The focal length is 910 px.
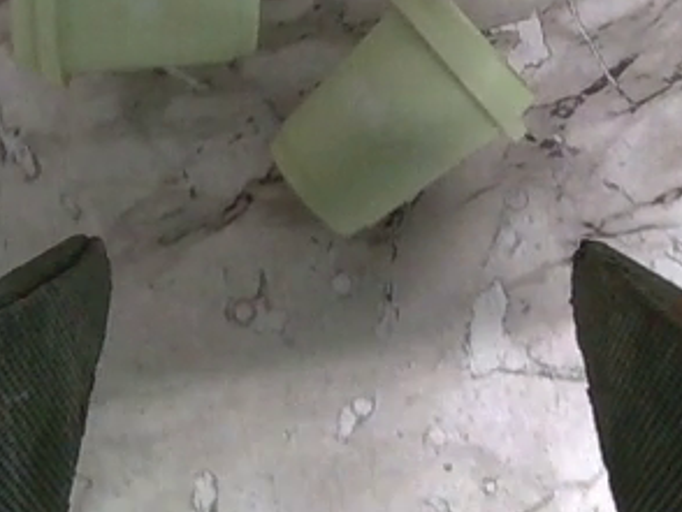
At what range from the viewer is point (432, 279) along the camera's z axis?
187 mm

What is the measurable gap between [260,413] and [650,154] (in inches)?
3.77

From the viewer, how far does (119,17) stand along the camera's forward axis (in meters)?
0.155

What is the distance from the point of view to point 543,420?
19.0 cm

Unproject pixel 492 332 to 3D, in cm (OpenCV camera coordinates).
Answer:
(3.1, 1.5, 18.8)

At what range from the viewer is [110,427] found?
19.0cm

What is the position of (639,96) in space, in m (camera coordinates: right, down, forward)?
(0.061, -0.033, 0.184)

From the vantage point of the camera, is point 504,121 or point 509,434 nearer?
point 504,121

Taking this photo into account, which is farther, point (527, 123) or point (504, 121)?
point (527, 123)

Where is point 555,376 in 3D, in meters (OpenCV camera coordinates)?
(0.044, 0.024, 0.189)

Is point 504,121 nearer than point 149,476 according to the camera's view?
Yes

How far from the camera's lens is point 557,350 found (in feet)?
0.619

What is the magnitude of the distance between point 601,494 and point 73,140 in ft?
0.427

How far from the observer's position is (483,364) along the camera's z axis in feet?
0.620

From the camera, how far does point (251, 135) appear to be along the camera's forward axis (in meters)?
0.185

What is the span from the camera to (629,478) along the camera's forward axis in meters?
0.121

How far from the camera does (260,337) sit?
7.42 inches

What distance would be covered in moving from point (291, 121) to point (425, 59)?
29 millimetres

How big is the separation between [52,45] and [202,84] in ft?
0.124

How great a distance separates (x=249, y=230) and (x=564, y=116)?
0.225 ft

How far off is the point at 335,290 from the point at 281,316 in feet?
0.039
